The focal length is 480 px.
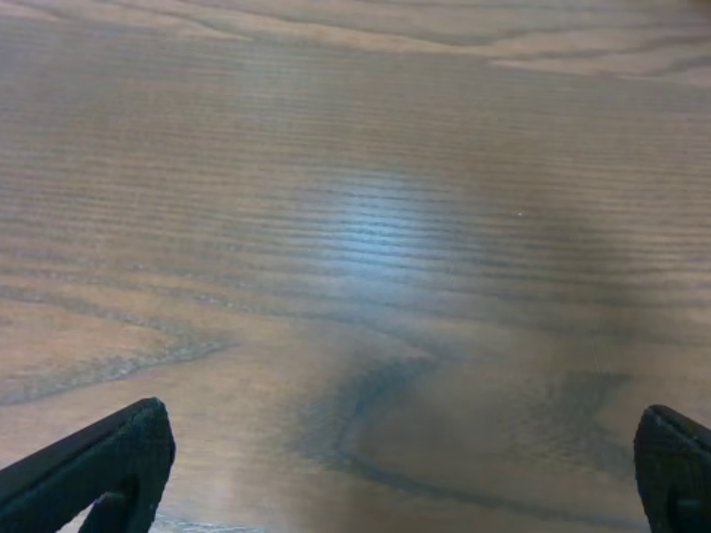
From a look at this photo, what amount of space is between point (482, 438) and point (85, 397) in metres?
0.146

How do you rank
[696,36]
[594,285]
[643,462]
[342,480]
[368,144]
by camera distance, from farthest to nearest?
[696,36]
[368,144]
[594,285]
[342,480]
[643,462]

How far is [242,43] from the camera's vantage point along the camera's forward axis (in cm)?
27.8

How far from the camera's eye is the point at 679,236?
216 millimetres

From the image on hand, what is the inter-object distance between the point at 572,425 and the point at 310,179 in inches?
6.13

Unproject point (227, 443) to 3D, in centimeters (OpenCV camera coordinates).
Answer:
(-4.5, 6.3, 17.6)

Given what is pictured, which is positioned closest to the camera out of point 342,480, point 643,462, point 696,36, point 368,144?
point 643,462

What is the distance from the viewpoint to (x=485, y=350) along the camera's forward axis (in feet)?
0.627

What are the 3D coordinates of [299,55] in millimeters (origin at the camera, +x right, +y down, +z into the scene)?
(-31, -119, 273)

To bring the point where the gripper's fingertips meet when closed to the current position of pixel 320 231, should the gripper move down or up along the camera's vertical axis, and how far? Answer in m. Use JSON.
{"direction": "up", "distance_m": 0.050}

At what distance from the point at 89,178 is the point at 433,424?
18.9 cm

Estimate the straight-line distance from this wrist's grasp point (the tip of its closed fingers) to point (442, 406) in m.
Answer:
0.092

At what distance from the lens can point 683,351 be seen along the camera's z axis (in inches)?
7.46

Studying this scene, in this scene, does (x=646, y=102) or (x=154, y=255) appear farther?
(x=646, y=102)

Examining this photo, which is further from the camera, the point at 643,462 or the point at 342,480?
the point at 342,480

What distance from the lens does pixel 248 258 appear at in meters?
0.211

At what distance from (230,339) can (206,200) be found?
0.069m

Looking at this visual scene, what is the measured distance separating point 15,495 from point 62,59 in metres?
0.272

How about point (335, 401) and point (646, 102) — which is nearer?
point (335, 401)

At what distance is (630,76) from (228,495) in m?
0.299

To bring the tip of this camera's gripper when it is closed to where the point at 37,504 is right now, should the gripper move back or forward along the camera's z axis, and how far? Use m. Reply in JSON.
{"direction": "back", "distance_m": 0.027}

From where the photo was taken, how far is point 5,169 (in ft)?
0.767

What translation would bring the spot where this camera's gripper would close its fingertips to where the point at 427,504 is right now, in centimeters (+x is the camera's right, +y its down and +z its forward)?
(1.7, 4.8, 7.0)

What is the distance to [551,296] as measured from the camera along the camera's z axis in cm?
20.2

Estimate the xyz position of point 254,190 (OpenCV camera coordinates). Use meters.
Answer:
(-0.046, -0.035, 0.228)

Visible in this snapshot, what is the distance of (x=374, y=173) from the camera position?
0.765ft

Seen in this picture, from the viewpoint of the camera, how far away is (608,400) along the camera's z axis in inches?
7.11
